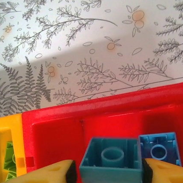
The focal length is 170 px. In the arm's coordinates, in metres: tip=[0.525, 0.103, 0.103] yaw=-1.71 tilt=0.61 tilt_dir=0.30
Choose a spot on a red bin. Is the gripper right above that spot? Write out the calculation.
Red bin: pixel (54, 129)
Spot straight below the gripper: (109, 166)
Offset right in the image ≈ -0.052 m
Offset up in the image ≈ 0.020 m
Image right, in the arm's axes = (cos(yaw), sin(yaw)) = (cos(-1.71), sin(-1.71)) = (-0.139, -0.990)
Image up, in the arm's axes = (-sin(yaw), cos(yaw)) = (0.990, -0.139)
Move = offset right · image right + offset up · image up = -0.052 · (-0.139, -0.990) + 0.020 · (0.990, -0.139) = (0.027, 0.049) m
Target = tip + move = (0.525, 0.103) + (0.027, 0.049) = (0.552, 0.152) m
Length of the move = √(0.027² + 0.049²) = 0.056 m
Lined up (within 0.02 m)? 0.056 ≥ 0.02, so no
